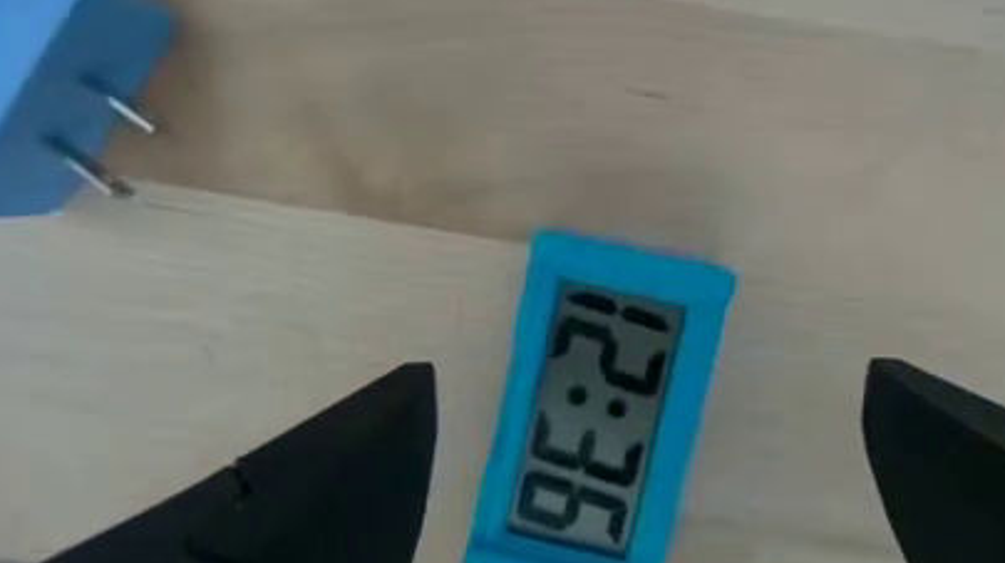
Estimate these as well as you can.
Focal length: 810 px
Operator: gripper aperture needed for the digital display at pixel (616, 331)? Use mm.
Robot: About 21mm.
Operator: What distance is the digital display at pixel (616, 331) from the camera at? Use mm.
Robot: That's 138mm.
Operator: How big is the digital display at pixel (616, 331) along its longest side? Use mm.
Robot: Roughly 45mm.
